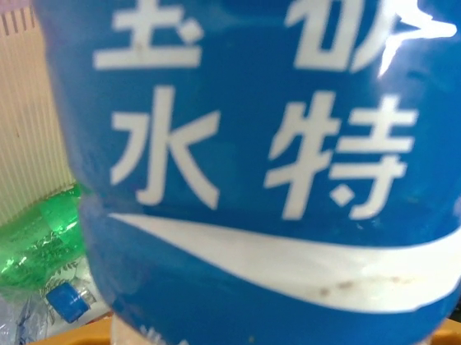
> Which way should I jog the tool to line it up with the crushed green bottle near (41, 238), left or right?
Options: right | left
left
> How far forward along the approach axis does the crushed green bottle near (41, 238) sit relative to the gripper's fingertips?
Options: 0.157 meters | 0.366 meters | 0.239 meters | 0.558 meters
0.157 meters
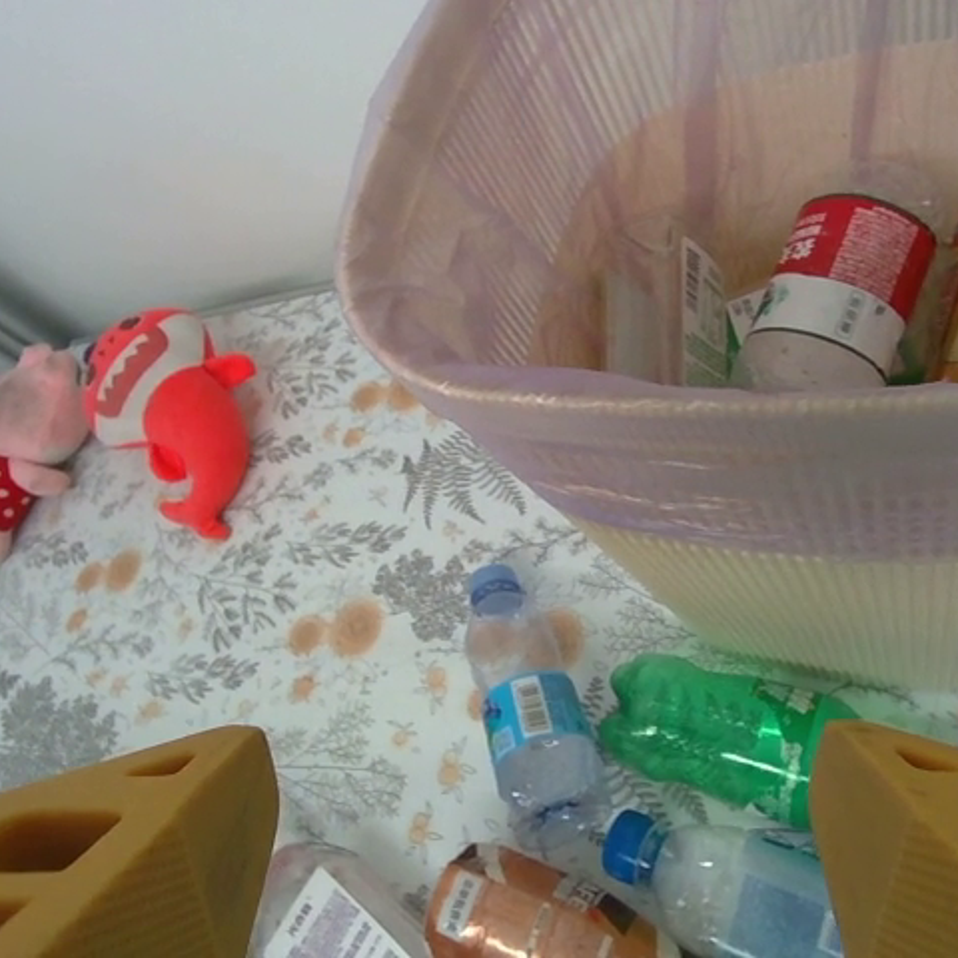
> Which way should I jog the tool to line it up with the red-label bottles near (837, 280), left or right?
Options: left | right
right
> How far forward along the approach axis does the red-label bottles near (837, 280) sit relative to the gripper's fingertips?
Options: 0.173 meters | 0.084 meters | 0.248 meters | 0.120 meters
0.248 meters
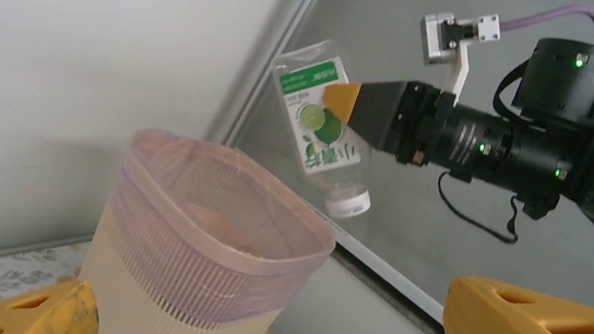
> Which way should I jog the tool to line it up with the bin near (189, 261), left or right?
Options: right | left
left
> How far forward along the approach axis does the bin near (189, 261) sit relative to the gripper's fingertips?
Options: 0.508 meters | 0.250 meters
0.250 meters
